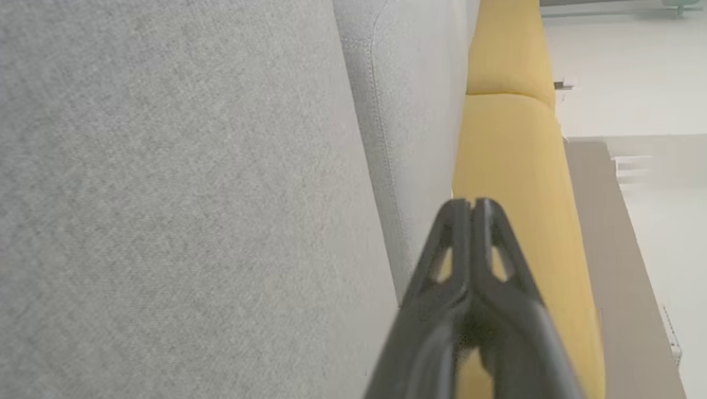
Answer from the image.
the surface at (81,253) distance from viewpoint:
0.172 metres
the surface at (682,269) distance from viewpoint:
1.661 metres
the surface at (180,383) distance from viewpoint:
0.213 metres
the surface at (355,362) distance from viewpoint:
0.386 metres
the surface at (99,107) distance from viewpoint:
0.176 metres
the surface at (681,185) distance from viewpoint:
1.977 metres
